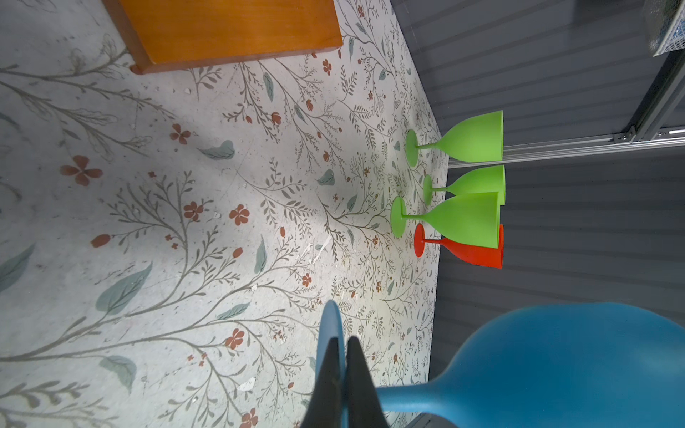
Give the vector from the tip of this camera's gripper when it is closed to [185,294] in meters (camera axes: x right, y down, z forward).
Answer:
(-0.110, 0.003, 0.072)

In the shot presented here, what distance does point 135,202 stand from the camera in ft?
0.474

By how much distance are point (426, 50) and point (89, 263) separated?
0.648 m

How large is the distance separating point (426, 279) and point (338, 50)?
529 mm

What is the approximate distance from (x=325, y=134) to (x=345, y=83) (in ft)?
0.276

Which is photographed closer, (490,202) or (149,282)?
(149,282)

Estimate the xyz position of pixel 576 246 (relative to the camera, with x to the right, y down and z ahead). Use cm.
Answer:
(61.2, 7.9, 62.7)

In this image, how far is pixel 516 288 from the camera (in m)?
0.666

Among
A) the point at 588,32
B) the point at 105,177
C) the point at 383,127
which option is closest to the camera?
the point at 105,177

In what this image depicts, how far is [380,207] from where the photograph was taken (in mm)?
410

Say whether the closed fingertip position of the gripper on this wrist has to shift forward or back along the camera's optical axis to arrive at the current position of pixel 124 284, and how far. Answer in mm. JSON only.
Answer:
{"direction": "forward", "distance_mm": 46}

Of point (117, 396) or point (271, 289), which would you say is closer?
point (117, 396)

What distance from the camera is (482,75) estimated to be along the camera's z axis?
573 millimetres

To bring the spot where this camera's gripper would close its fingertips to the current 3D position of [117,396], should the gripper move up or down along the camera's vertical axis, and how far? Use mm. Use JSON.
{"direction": "down", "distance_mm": 49}

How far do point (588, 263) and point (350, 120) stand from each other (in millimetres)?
708

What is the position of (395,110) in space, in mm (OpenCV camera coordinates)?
(102, -184, 456)

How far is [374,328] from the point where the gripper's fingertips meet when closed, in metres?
0.331

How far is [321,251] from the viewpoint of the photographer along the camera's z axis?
0.287 m

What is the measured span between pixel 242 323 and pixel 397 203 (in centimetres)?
33.7

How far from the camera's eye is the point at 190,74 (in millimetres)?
169

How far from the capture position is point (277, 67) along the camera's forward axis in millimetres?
229

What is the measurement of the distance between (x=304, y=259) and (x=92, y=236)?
0.167 meters

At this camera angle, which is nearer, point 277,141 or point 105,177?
point 105,177

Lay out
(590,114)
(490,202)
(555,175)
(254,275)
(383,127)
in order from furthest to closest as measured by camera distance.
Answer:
(555,175) > (590,114) > (383,127) > (490,202) > (254,275)

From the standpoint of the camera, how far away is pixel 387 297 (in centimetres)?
43.3

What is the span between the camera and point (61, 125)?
0.121m

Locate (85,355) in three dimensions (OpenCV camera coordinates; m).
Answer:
(-0.138, 0.071, 0.128)
